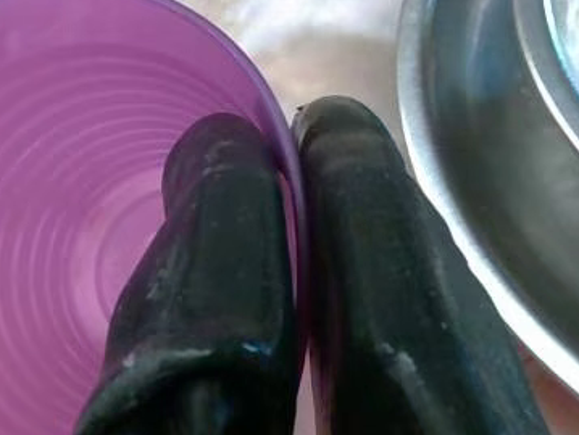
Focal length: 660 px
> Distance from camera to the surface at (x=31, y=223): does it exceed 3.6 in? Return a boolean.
True
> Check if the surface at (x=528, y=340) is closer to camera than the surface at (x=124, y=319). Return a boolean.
False
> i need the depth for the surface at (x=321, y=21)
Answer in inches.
8.2 in
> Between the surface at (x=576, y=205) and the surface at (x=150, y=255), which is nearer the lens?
The surface at (x=150, y=255)
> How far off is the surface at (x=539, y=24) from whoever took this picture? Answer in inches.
5.1 in
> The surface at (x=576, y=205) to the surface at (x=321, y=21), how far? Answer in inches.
4.3 in
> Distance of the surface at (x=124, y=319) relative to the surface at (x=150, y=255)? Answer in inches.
0.3 in
